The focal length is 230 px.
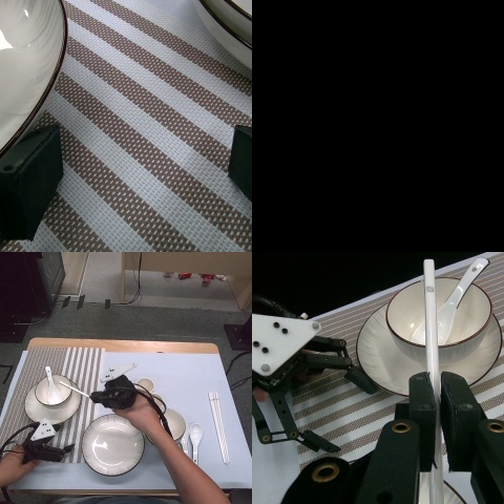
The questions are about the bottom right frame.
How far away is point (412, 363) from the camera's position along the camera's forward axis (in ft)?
0.946

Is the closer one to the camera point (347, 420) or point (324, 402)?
point (347, 420)

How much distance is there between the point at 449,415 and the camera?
7.7cm

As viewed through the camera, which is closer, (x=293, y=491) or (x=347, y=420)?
(x=293, y=491)

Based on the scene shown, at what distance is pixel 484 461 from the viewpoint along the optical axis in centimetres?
5.9

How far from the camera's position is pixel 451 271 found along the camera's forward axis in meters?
0.392

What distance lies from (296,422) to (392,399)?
0.388 feet

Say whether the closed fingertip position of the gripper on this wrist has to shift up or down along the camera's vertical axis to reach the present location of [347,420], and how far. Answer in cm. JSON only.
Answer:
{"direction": "down", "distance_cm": 4.3}

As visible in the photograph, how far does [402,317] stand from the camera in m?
0.278

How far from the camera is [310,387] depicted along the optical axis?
0.320 m

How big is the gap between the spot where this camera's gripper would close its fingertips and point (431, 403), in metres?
0.034

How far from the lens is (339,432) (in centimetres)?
27.0

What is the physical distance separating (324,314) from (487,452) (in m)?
0.389

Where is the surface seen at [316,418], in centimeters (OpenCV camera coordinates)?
(-7.2, 4.9, 28.9)

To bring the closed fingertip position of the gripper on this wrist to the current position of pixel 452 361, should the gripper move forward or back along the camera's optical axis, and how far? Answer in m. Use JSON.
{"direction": "forward", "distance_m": 0.119}

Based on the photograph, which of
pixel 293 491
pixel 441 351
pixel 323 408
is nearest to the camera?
pixel 293 491

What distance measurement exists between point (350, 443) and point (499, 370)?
19.4cm

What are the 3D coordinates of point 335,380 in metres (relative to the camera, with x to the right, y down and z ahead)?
(-0.054, 0.003, 0.316)

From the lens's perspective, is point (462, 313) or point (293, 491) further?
point (462, 313)

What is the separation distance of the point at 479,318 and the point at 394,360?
0.383 feet

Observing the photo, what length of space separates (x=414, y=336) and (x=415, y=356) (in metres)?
0.057

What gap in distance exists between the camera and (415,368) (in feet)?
0.931

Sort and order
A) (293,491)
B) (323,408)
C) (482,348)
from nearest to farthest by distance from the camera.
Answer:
(293,491) < (482,348) < (323,408)

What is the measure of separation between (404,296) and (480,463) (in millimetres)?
241

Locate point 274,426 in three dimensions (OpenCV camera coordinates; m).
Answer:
(-0.124, 0.060, 0.302)

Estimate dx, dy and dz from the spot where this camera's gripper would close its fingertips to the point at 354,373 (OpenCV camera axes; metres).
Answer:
(-0.053, -0.012, 0.156)

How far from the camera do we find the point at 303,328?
0.648 feet
